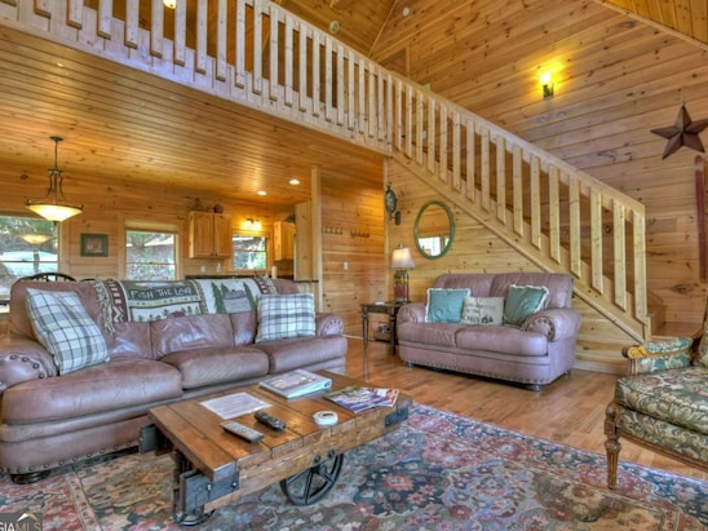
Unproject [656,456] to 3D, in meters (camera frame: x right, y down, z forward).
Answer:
(1.55, 0.98, 1.91)

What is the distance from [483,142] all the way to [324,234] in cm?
260

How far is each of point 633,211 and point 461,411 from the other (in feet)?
7.99

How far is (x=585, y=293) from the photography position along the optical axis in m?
3.69

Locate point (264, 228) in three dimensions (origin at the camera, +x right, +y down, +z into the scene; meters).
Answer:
(-1.80, -0.76, 7.97)

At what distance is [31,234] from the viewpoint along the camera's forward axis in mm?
5683

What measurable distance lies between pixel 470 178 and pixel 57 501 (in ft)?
14.2

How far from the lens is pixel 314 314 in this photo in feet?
10.7

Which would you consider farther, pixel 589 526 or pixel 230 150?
pixel 230 150

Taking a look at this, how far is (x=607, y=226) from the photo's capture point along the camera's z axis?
4.39m

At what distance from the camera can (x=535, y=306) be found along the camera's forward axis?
11.2 ft

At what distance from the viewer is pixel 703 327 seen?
1915 mm

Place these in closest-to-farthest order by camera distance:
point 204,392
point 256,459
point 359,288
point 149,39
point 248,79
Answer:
point 256,459
point 204,392
point 149,39
point 248,79
point 359,288

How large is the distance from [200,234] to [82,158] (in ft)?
6.71

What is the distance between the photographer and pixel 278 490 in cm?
171

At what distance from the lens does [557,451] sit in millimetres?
1976

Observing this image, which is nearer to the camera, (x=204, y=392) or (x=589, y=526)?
(x=589, y=526)

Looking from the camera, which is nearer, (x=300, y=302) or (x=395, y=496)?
(x=395, y=496)

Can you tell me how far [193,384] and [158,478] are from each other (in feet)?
1.94

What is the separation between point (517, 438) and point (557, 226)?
2.48 metres

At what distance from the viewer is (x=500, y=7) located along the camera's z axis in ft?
17.2

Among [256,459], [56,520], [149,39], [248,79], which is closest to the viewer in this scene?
[256,459]

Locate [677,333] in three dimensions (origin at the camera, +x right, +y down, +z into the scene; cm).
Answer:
(294, 62, 337)
